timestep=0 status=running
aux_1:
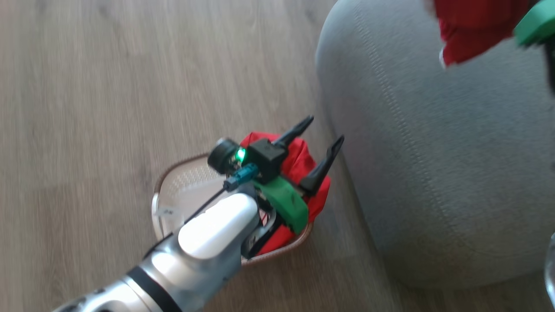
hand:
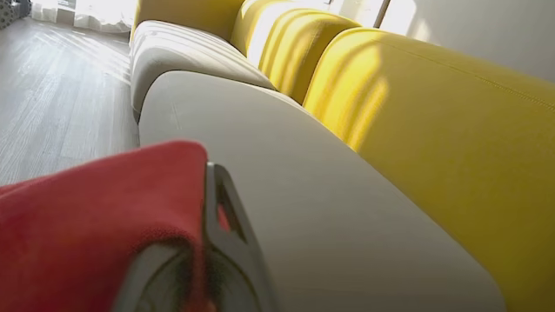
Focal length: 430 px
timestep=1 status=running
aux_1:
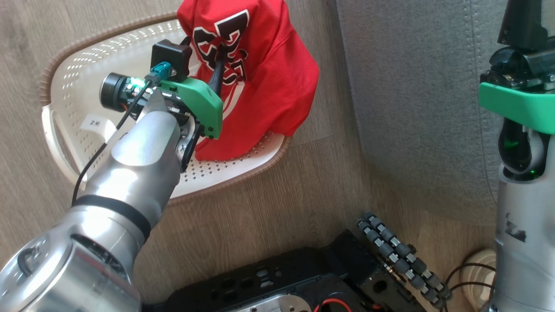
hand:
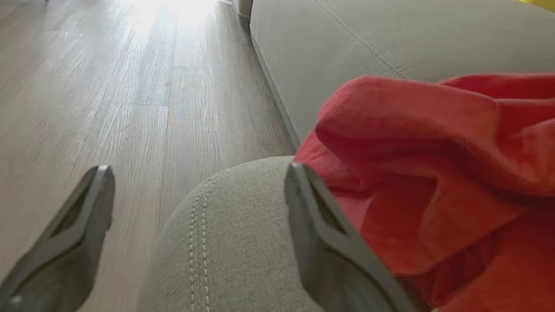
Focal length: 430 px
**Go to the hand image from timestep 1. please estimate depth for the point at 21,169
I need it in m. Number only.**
0.82

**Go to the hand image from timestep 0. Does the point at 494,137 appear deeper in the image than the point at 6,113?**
no

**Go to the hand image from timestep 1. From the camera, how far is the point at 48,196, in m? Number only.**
0.77

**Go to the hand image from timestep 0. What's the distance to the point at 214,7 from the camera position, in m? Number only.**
2.75

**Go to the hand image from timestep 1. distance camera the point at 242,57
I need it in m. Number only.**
1.57

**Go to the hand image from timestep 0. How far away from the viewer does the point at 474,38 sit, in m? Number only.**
1.51

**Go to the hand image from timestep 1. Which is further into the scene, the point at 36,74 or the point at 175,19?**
point at 175,19

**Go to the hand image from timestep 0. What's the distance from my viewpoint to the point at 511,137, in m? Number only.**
0.95

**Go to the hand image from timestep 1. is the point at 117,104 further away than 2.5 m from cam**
no

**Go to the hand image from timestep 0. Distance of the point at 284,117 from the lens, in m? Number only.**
1.34

